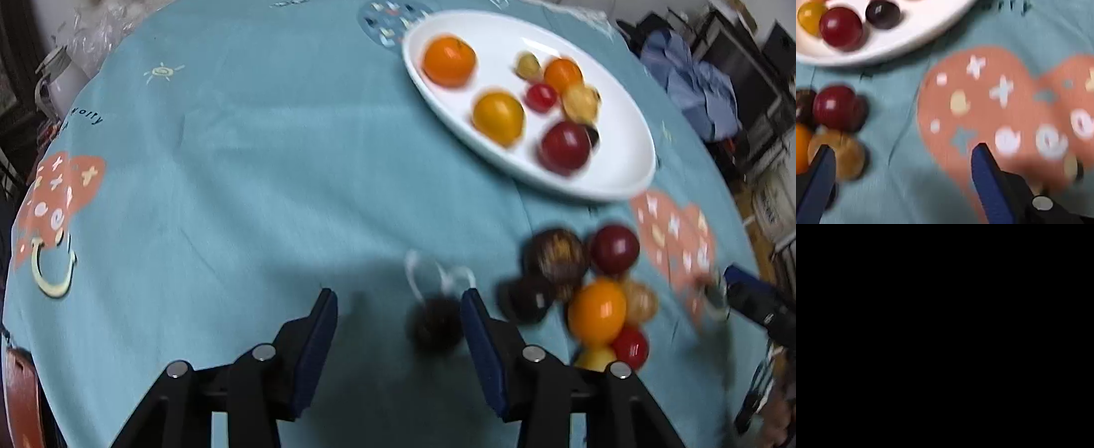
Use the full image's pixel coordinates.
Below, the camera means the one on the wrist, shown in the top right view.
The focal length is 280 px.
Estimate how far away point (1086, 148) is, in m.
0.14
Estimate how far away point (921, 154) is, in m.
0.18
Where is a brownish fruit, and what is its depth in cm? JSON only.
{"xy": [843, 152], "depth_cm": 17.9}
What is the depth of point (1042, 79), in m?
0.17
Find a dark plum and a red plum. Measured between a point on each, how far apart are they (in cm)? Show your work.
Dark plum: pixel (882, 13), depth ≈ 24.5 cm
Red plum: pixel (841, 27), depth ≈ 23.7 cm
Offset across the image ≈ 3.8 cm
Depth offset = 24.5 − 23.7 = 0.8 cm
Straight-line distance = √(offset across the image² + depth offset²) = √(3.8² + 0.8²) = 3.9 cm
